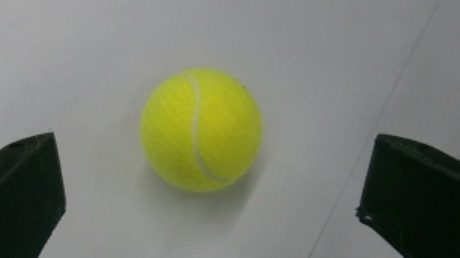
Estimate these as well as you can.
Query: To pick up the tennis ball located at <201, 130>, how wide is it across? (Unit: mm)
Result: Side to side, the width of the tennis ball located at <201, 130> is about 61mm.
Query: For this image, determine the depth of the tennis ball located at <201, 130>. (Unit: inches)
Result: The distance between the lens and the tennis ball located at <201, 130> is 6.1in.
